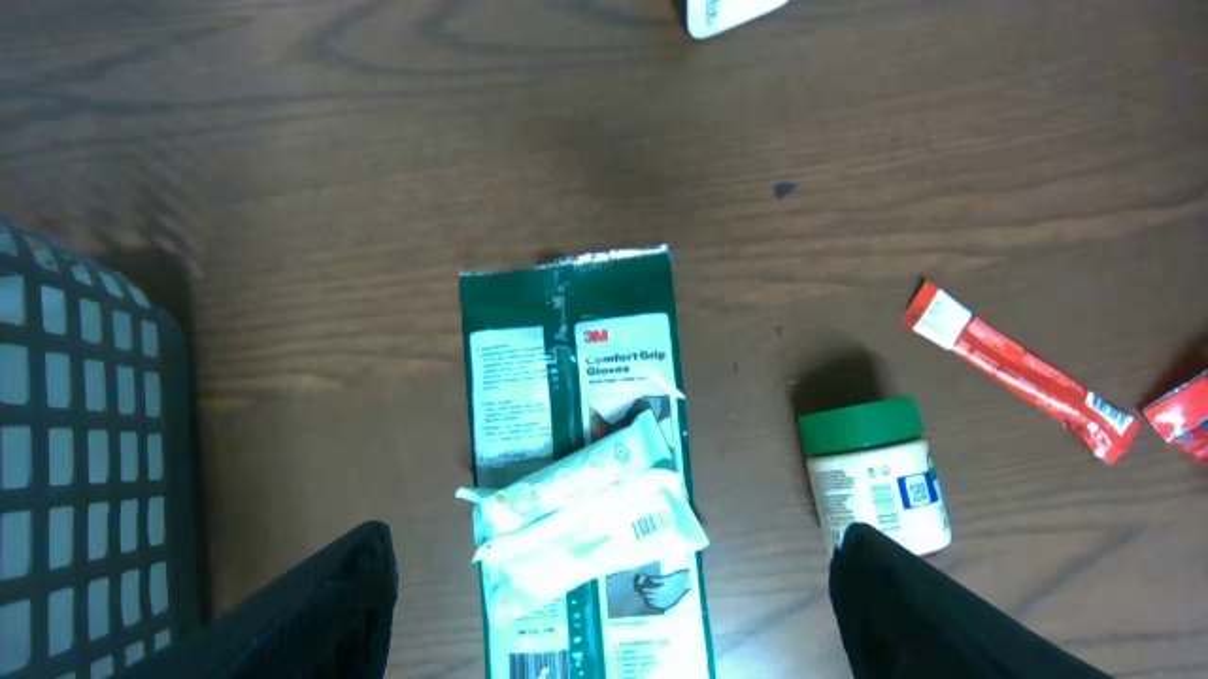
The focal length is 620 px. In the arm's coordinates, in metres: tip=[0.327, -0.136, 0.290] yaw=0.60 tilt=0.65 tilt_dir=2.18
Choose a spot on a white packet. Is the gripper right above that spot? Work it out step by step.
White packet: pixel (627, 527)
Where the gripper would land: (610, 488)
Error right in the image: about 0.009 m
Error up in the image: about -0.022 m
Image right, in the arm's axes = (cos(yaw), sin(yaw)) = (cos(0.60), sin(0.60)) = (0.825, 0.565)
Image up, in the arm's axes = (-sin(yaw), cos(yaw)) = (-0.565, 0.825)
Move = error right * image right + error up * image up = 0.009 * (0.825, 0.565) + (-0.022) * (-0.565, 0.825) = (0.020, -0.013) m
Goal = tip + move = (0.327, -0.136) + (0.020, -0.013) = (0.347, -0.149) m
Length of the move = sqrt(0.020^2 + (-0.013)^2) = 0.024 m
Lined up (within 0.02 m)? 0.024 >= 0.02, so no
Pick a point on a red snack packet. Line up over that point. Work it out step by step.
Red snack packet: pixel (937, 317)
Where the gripper would land: (610, 488)
Error right in the image: about 0.210 m
Error up in the image: about 0.107 m
Image right, in the arm's axes = (cos(yaw), sin(yaw)) = (cos(0.60), sin(0.60)) = (0.825, 0.565)
Image up, in the arm's axes = (-sin(yaw), cos(yaw)) = (-0.565, 0.825)
Move = error right * image right + error up * image up = 0.210 * (0.825, 0.565) + 0.107 * (-0.565, 0.825) = (0.113, 0.207) m
Goal = tip + move = (0.327, -0.136) + (0.113, 0.207) = (0.440, 0.071) m
Length of the move = sqrt(0.113^2 + 0.207^2) = 0.236 m
Lined up before the move (within 0.02 m)? 0.236 >= 0.02, so no
